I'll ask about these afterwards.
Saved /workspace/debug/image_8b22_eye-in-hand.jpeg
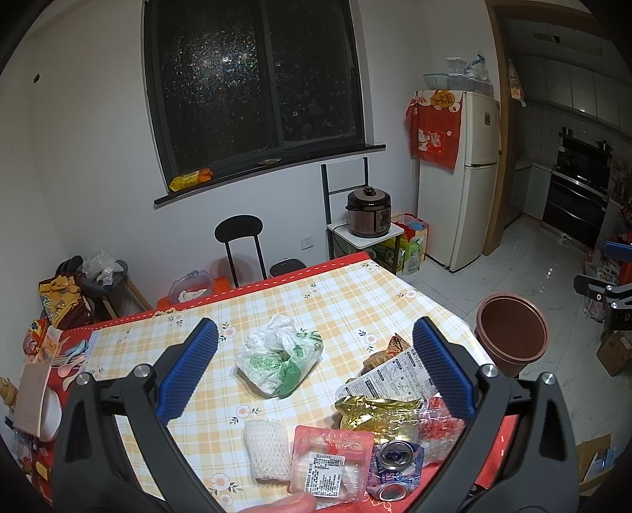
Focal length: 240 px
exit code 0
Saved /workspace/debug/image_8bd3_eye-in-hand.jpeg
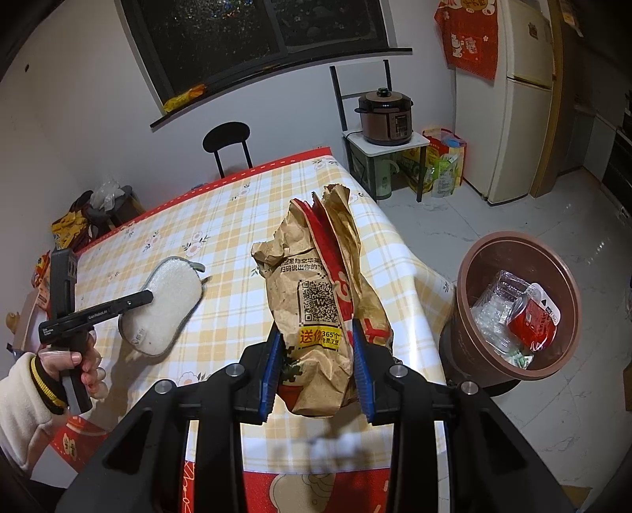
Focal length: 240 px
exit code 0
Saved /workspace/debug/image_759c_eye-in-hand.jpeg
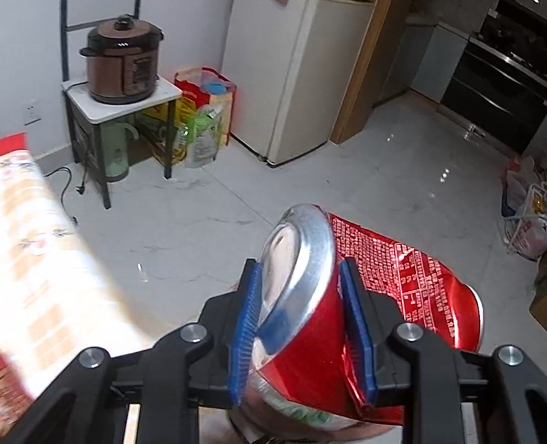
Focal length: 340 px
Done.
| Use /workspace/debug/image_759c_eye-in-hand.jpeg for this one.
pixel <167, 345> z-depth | 7.5cm |
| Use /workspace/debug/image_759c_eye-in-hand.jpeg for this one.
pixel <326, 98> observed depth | 157.7cm |
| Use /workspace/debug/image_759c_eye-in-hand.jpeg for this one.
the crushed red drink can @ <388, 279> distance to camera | 13.5cm |
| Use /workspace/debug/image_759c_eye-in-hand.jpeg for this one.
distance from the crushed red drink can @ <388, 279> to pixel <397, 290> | 0.6cm |
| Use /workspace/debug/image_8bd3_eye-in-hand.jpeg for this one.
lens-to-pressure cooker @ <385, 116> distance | 95.0cm |
